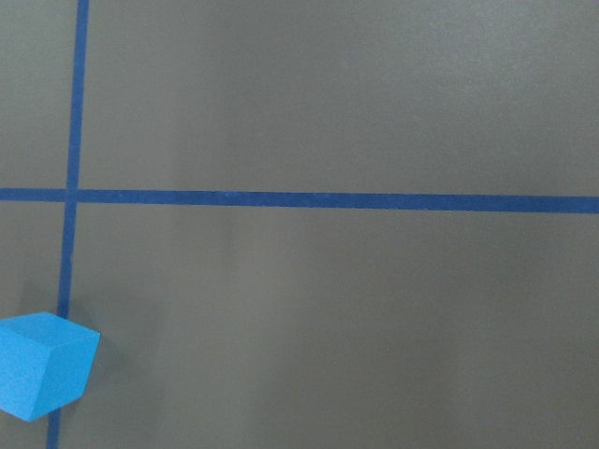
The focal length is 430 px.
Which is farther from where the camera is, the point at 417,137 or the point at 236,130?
the point at 236,130

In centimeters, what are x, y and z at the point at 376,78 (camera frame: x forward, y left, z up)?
(28.4, -5.1, 9.5)

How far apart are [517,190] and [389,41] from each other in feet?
0.410

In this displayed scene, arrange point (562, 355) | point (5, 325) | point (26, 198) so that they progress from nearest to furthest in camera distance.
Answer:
point (562, 355), point (5, 325), point (26, 198)

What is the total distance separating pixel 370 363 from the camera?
10.79 inches

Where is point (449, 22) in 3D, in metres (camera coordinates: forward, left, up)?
(0.276, -0.096, 0.128)

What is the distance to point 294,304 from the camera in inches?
11.25

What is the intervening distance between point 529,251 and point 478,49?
0.426ft

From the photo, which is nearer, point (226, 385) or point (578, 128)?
point (578, 128)

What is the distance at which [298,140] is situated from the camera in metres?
0.292

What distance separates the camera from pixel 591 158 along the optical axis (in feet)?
0.838

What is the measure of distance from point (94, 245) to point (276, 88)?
0.176m

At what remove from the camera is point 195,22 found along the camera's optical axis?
313mm

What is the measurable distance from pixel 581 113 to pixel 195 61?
0.837 ft

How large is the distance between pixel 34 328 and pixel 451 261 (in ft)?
0.905

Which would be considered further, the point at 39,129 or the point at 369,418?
the point at 39,129

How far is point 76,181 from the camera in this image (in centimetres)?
32.5

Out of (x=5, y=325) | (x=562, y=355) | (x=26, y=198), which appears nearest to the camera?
(x=562, y=355)

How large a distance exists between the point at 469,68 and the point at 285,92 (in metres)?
0.119

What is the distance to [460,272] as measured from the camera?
0.266 metres

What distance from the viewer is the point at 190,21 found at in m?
0.313

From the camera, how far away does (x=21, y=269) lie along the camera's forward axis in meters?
0.330

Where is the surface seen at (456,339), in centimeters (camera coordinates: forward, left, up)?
(26.5, -9.6, -7.1)
